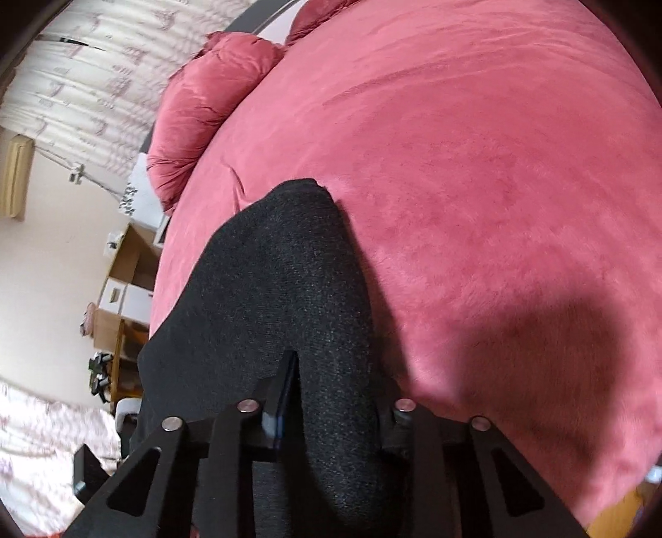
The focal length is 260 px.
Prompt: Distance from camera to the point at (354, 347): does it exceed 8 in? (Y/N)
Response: N

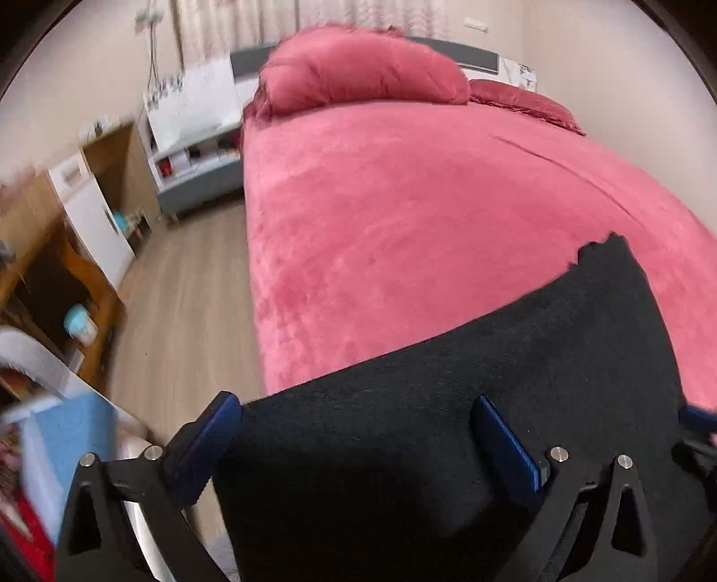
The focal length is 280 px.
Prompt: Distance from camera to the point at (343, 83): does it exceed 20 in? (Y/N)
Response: Y

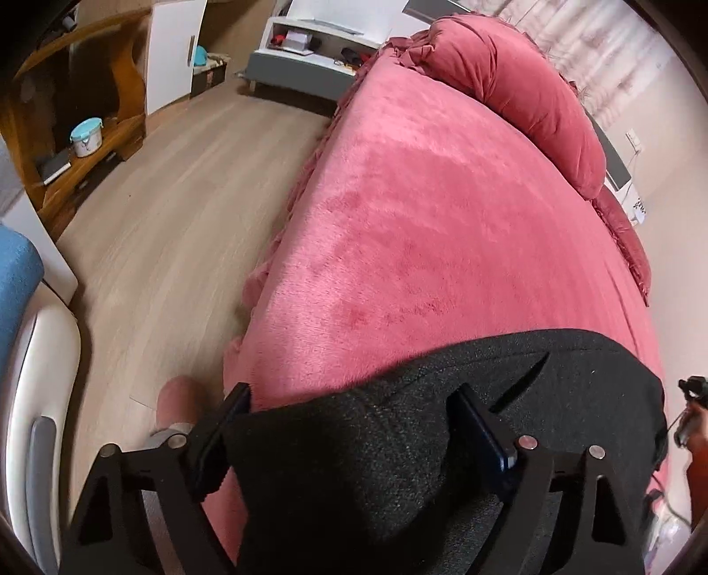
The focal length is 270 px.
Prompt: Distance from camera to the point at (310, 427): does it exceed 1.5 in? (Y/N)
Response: Y

